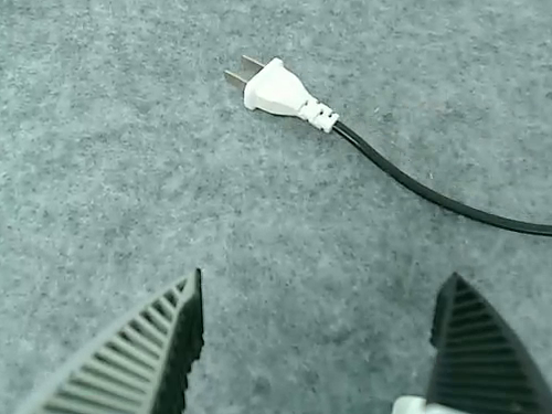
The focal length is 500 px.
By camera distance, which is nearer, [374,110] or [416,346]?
[416,346]

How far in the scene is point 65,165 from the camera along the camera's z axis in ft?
0.561

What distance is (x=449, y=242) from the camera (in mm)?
177

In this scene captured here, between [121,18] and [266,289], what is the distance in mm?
120

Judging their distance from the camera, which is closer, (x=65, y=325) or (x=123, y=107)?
(x=65, y=325)

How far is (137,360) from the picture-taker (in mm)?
92

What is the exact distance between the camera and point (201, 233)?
6.61 inches

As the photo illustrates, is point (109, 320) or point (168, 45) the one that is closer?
point (109, 320)

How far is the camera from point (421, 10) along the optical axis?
206 mm

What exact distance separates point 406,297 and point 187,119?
9.8 centimetres

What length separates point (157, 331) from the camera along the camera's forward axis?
100 millimetres

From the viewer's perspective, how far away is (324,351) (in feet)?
0.525

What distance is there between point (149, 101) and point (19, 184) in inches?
2.12

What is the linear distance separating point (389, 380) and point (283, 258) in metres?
0.049

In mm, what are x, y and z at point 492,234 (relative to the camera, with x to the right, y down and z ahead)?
(75, 9, 179)

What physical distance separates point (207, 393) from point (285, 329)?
3.0 cm

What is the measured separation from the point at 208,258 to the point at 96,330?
0.133 feet

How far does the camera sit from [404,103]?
192 millimetres

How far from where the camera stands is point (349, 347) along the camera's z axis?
0.530 ft

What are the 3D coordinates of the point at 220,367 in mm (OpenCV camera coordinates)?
(-17, 49, 154)

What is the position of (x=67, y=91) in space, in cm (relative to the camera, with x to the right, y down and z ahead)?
(-7.7, -4.3, 18.1)
